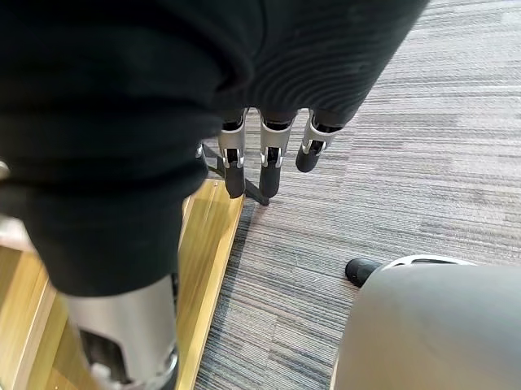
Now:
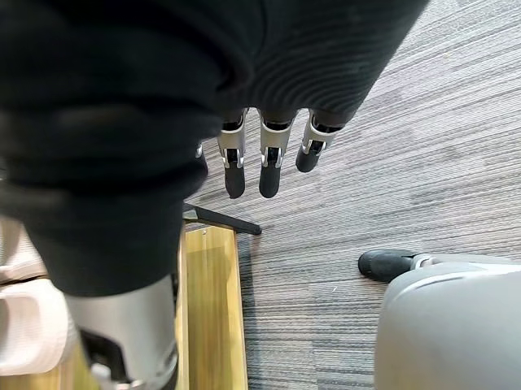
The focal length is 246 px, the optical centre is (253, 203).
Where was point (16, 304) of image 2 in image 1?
hidden
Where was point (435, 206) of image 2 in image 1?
[440, 240]
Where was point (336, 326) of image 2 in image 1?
[304, 311]
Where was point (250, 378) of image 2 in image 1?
[212, 327]
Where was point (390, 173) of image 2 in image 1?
[412, 194]
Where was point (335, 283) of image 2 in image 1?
[319, 274]
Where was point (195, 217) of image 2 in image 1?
[215, 166]
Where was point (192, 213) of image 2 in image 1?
[213, 161]
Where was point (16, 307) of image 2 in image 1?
hidden
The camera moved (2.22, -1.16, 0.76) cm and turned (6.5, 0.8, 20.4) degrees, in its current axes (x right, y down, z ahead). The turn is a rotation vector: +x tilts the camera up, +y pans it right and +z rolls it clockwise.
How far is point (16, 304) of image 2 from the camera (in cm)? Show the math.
Same point in image 1: hidden, so can't triangulate
Depth by eye ≈ 27.3 cm
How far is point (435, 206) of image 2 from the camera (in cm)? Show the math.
Same point in image 1: (440, 240)
Lens distortion: small
Corrected for the turn = (440, 240) rotated by (-6.5, -0.8, -20.4) degrees = (442, 200)
Parallax in x = 442 - 435 = 7 px, too small to triangulate
Depth by eye ≈ 48.9 cm
